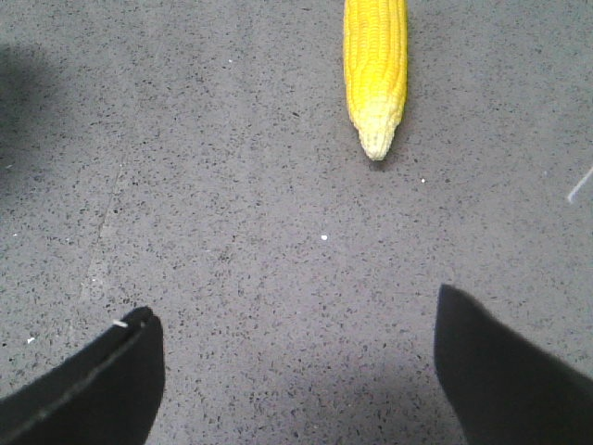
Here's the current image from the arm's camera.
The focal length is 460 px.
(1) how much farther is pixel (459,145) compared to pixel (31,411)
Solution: By about 11.0 inches.
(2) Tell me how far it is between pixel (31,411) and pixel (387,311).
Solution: About 9.2 inches apart.
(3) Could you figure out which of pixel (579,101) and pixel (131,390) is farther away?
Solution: I'd go with pixel (579,101).
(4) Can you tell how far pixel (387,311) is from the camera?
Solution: 11.1 inches from the camera.
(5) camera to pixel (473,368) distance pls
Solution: 3.8 inches.
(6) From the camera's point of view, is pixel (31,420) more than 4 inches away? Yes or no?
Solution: No.
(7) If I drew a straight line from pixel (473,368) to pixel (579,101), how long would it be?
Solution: About 14.3 inches.
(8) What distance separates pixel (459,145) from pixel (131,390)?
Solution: roughly 12.3 inches
